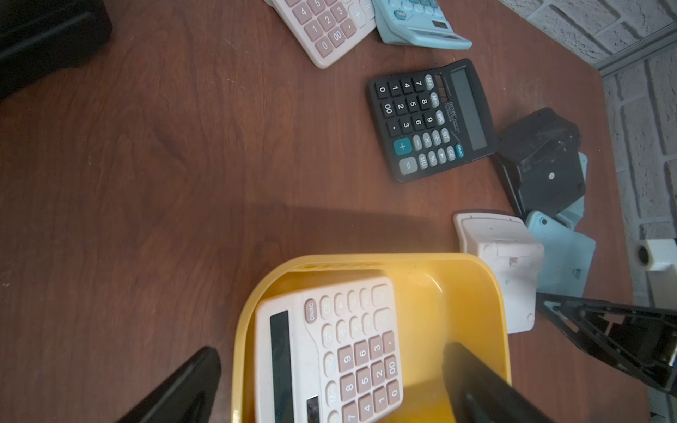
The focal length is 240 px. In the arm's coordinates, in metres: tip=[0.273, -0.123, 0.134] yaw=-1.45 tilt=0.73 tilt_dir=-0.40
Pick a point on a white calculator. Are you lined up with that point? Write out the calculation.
White calculator: at (328, 376)
Spot straight below the gripper: (286, 309)
Offset right in the image ≈ 0.035 m
Offset up in the image ≈ -0.051 m
Image right, in the arm's axes = (cos(yaw), sin(yaw)) = (cos(-1.45), sin(-1.45)) = (0.121, -0.993)
Image up, in the arm's axes = (-sin(yaw), cos(yaw)) = (0.993, 0.121)
Move = offset right × image right + offset up × image up = 0.035 × (0.121, -0.993) + (-0.051) × (0.993, 0.121) = (-0.046, -0.041) m
Goal = tip + move = (0.273, -0.123) + (-0.046, -0.041) = (0.227, -0.164) m
Distance to move = √((-0.046)² + (-0.041)²) = 0.062 m
Lined up (within 0.02 m)? 0.062 ≥ 0.02, so no
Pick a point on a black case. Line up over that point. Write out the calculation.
Black case: at (53, 32)
Spot straight below the gripper: (286, 309)
Offset right in the image ≈ -0.145 m
Offset up in the image ≈ 0.162 m
Image right, in the arm's axes = (cos(yaw), sin(yaw)) = (cos(-1.45), sin(-1.45)) = (0.121, -0.993)
Image up, in the arm's axes = (-sin(yaw), cos(yaw)) = (0.993, 0.121)
Move = offset right × image right + offset up × image up = -0.145 × (0.121, -0.993) + 0.162 × (0.993, 0.121) = (0.143, 0.164) m
Goal = tip + move = (0.273, -0.123) + (0.143, 0.164) = (0.416, 0.041) m
Distance to move = √(0.143² + 0.164²) = 0.218 m
Lined up already (within 0.02 m)? 0.218 ≥ 0.02, so no
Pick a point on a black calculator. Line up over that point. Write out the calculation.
Black calculator: at (428, 106)
Spot straight below the gripper: (286, 309)
Offset right in the image ≈ 0.169 m
Offset up in the image ≈ 0.201 m
Image right, in the arm's axes = (cos(yaw), sin(yaw)) = (cos(-1.45), sin(-1.45)) = (0.121, -0.993)
Image up, in the arm's axes = (-sin(yaw), cos(yaw)) = (0.993, 0.121)
Move = offset right × image right + offset up × image up = 0.169 × (0.121, -0.993) + 0.201 × (0.993, 0.121) = (0.220, -0.143) m
Goal = tip + move = (0.273, -0.123) + (0.220, -0.143) = (0.493, -0.266) m
Distance to move = √(0.220² + (-0.143)²) = 0.262 m
Lined up already (within 0.02 m)? 0.262 ≥ 0.02, so no
